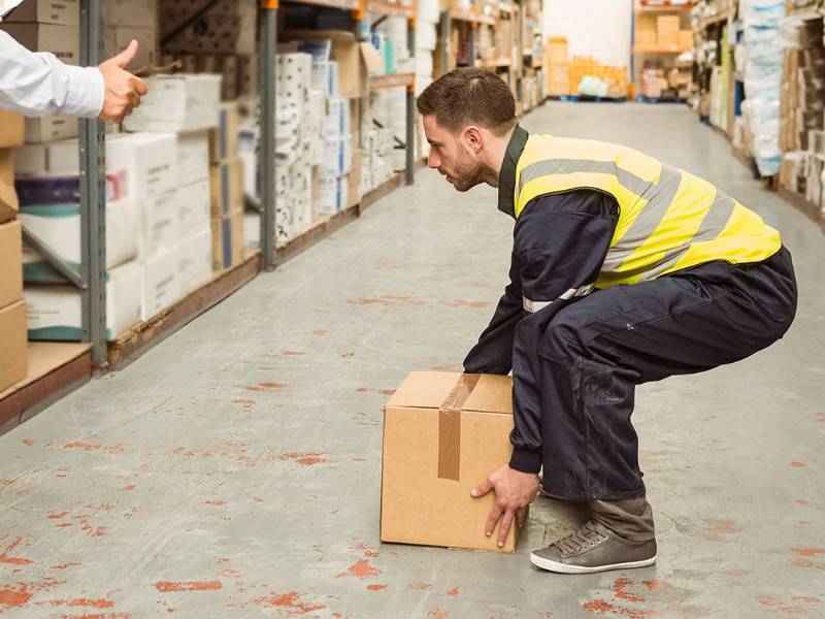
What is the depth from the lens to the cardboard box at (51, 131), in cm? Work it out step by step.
Opposite edges: (25, 129), (78, 129)
True size across the line of sight ≈ 18.5 cm
Size in pixels = 78 - 25 = 53 px
Focal length ≈ 1240 px
Distance = focal length * true size / size in pixels = 1240 * 18.5 / 53 = 432.8 cm
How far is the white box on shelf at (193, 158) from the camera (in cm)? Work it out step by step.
Opposite edges: (192, 132), (192, 183)
True size across the line of sight ≈ 21.3 cm
Size in pixels = 183 - 132 = 51 px
Distance = focal length * true size / size in pixels = 1240 * 21.3 / 51 = 517.9 cm
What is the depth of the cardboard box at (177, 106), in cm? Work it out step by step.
Opposite edges: (122, 121), (218, 121)
True size across the line of sight ≈ 38.6 cm
Size in pixels = 218 - 122 = 96 px
Distance = focal length * true size / size in pixels = 1240 * 38.6 / 96 = 498.6 cm
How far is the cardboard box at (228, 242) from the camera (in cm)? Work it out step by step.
Opposite edges: (225, 214), (227, 270)
True size across the line of sight ≈ 26.2 cm
Size in pixels = sqrt((227 - 225)^2 + (270 - 214)^2) = 56 px
Distance = focal length * true size / size in pixels = 1240 * 26.2 / 56 = 580.1 cm
